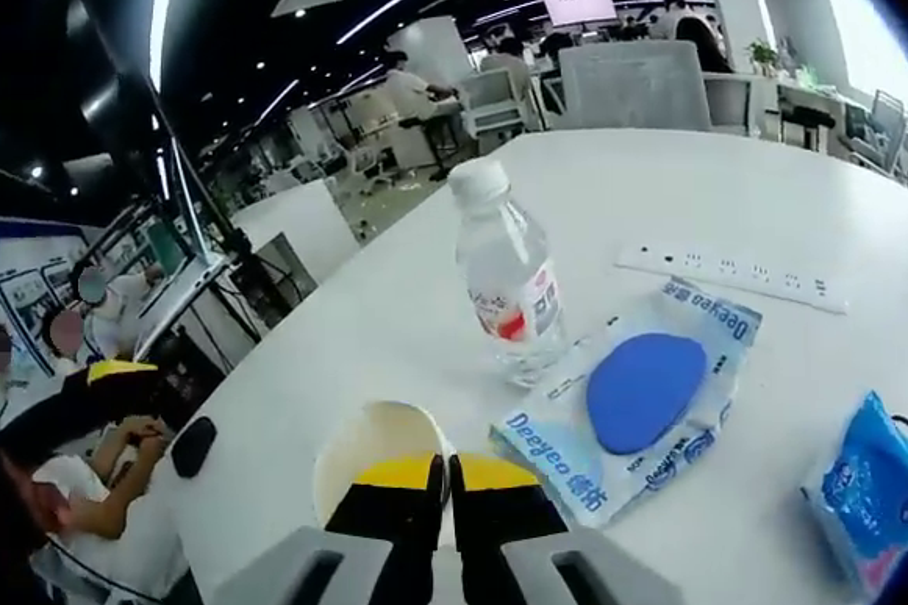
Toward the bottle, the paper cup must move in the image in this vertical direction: up.
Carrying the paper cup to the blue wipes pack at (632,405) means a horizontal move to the right in the frame.
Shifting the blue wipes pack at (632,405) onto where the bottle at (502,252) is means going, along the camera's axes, 10.0 cm left, 10.3 cm up and 0.5 cm back.
